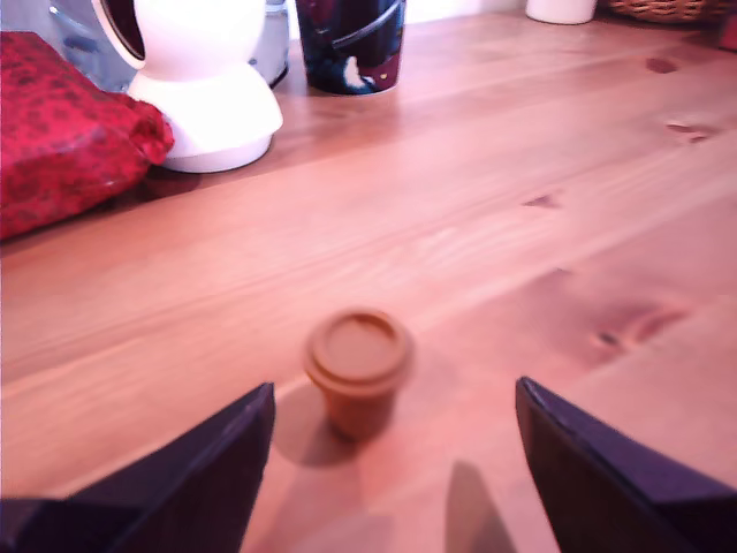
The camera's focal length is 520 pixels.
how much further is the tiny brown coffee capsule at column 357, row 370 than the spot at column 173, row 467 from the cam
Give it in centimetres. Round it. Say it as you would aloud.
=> Five centimetres
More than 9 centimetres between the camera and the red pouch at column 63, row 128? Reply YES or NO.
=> YES
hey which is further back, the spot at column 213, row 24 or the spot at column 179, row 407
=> The spot at column 213, row 24
